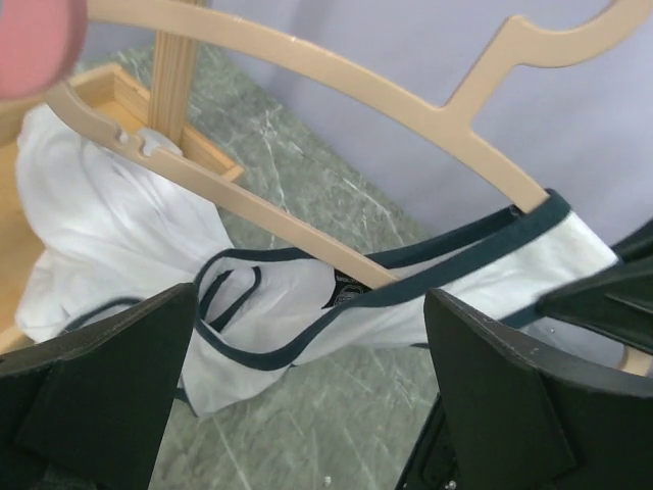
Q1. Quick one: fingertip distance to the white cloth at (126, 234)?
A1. 0.339 metres

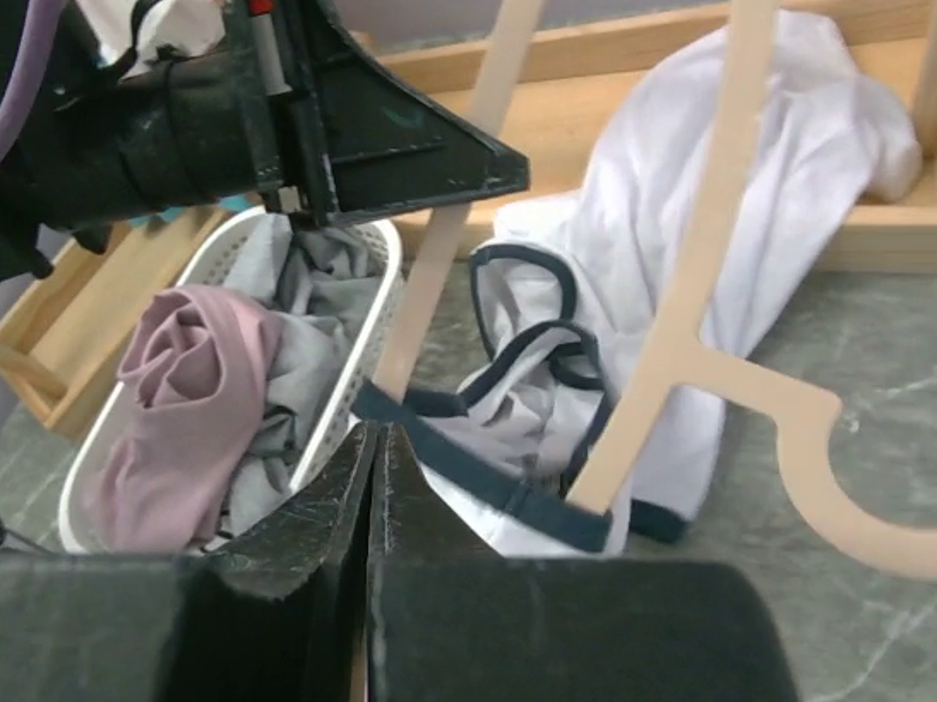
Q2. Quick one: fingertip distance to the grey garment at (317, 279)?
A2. 0.448 metres

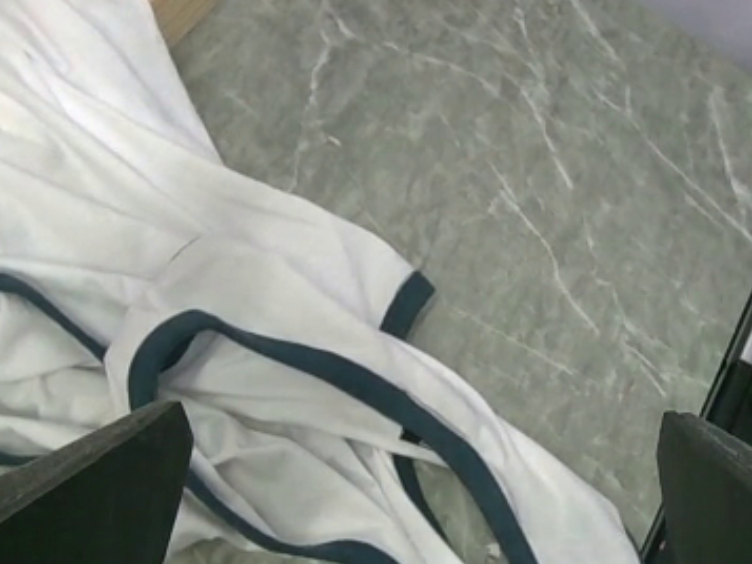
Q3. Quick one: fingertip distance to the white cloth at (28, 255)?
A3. 0.324 metres

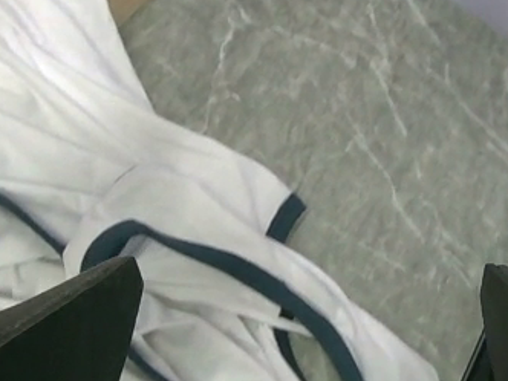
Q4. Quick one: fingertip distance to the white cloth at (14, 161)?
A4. 0.326 metres

